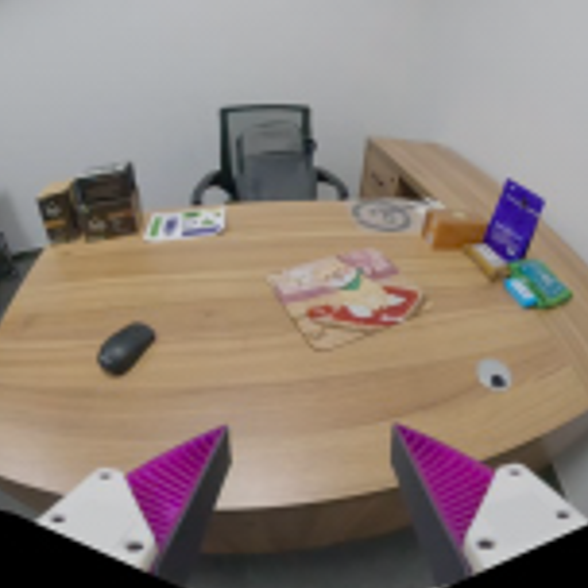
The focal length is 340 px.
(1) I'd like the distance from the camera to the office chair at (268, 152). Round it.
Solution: ~134 cm
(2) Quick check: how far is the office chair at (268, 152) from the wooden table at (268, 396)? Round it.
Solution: ~116 cm
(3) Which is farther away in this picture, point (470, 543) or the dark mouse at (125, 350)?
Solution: the dark mouse at (125, 350)
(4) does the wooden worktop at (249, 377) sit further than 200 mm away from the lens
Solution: yes
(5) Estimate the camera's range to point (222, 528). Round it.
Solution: ~43 cm
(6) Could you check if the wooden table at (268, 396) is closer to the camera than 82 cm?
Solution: yes
